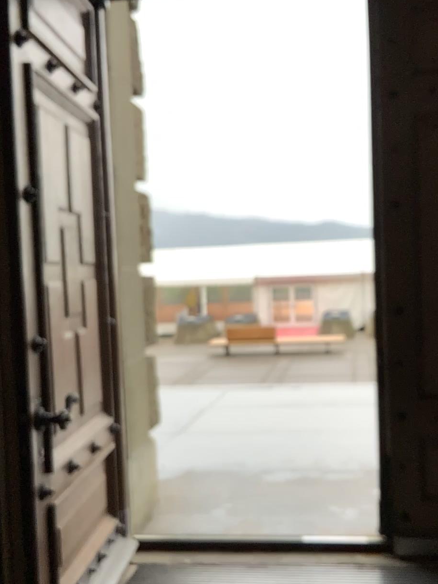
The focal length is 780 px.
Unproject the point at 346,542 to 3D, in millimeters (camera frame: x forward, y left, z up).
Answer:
(3953, -655, -1288)

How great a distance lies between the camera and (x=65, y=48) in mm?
3412

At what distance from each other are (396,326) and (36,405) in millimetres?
1886

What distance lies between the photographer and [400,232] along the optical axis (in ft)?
12.5

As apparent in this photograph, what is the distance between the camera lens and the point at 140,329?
15.7ft

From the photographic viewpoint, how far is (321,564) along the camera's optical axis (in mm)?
3758

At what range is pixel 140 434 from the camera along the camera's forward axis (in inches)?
186

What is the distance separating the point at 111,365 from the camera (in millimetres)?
3948

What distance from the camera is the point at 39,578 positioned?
2716mm

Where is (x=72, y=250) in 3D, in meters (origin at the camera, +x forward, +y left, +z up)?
(3.37, 0.63, 0.18)

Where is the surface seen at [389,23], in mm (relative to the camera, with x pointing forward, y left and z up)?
(3762, -816, 1283)

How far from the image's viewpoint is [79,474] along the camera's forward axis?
10.9 feet

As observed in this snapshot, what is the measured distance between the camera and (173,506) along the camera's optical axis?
4.64 metres
